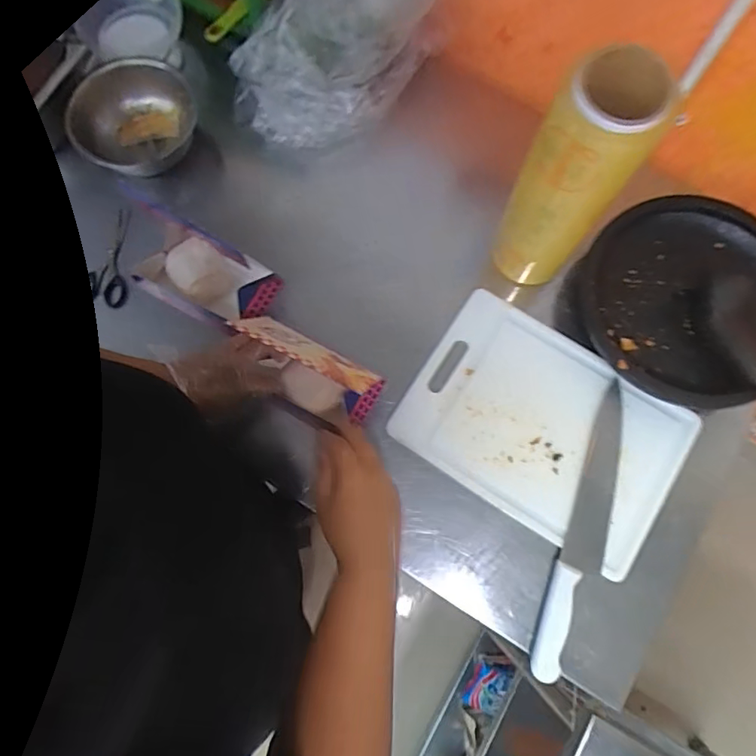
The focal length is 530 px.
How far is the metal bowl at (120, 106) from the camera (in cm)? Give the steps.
Edges: (64, 118), (197, 118)
Physical span ≈ 18.5 cm
Apparent span = 197 − 64 = 133 px
Distance from the camera = focal length × physical span ÷ apparent span = 530 × 18.5 ÷ 133 = 73.7 cm
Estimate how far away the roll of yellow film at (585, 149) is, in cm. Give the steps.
Edges: (658, 56), (494, 264)
Physical span ≈ 30.6 cm
Apparent span = √((658 − 494)² + (264 − 56)²) = 265 px
Distance from the camera = focal length × physical span ÷ apparent span = 530 × 30.6 ÷ 265 = 61.2 cm
